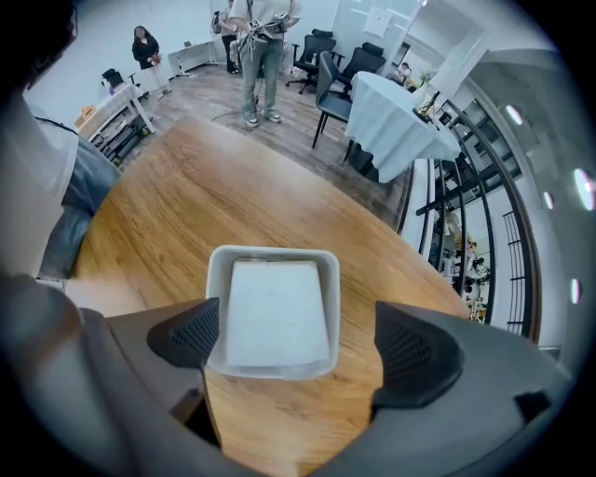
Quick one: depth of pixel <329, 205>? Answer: About 24.0 cm
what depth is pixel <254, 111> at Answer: About 121.3 cm
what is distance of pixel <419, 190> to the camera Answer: About 127.8 cm
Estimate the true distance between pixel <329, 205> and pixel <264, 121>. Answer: About 175.0 cm
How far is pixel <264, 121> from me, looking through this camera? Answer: About 136.6 cm
